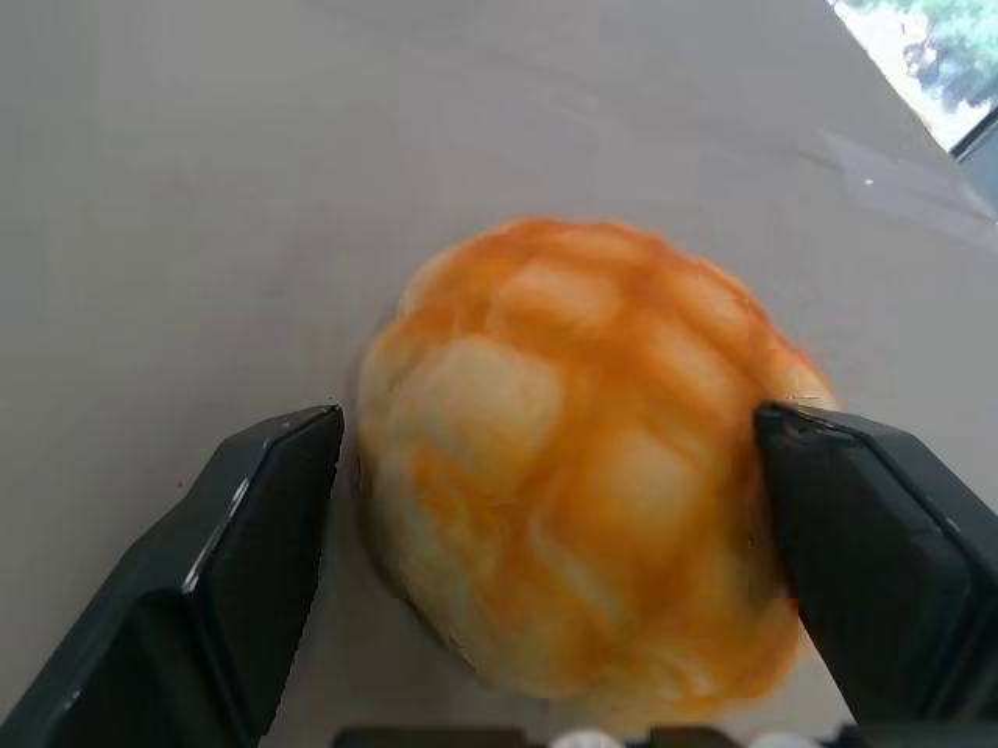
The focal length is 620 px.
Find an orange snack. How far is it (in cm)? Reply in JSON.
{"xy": [587, 454], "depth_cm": 7.4}
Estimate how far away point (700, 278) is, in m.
0.100
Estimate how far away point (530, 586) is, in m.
0.072
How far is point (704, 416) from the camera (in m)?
0.084
